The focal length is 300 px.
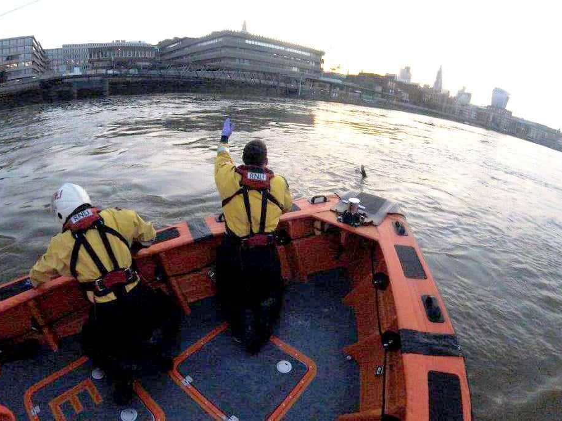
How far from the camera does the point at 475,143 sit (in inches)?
1413

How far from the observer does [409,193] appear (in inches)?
456

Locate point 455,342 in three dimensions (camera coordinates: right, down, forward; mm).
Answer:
(1472, 1110, 2509)

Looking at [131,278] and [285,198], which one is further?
[285,198]

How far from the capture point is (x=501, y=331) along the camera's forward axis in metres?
5.15

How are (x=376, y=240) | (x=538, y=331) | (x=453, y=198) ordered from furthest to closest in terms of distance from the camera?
1. (x=453, y=198)
2. (x=538, y=331)
3. (x=376, y=240)

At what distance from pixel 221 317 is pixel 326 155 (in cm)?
1316

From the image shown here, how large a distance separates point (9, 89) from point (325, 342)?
3635cm

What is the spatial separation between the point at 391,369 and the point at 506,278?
588 centimetres

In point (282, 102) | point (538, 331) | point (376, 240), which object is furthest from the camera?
point (282, 102)

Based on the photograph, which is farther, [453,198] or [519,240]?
[453,198]

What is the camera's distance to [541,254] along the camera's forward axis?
8212 millimetres

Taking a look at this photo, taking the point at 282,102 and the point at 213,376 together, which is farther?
the point at 282,102

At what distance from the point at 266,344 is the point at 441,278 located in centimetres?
468

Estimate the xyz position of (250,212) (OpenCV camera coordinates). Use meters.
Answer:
(-0.30, 0.02, 3.07)

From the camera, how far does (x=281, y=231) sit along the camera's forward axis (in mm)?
4135

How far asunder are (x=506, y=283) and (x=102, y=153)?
48.8 feet

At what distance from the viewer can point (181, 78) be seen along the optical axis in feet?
146

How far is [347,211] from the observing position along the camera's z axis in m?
4.39

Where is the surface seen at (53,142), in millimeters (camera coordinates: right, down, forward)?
(-11092, -3320, 15150)

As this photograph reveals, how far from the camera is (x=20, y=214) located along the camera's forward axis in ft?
25.8

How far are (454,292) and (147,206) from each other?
765 cm

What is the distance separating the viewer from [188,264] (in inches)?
160
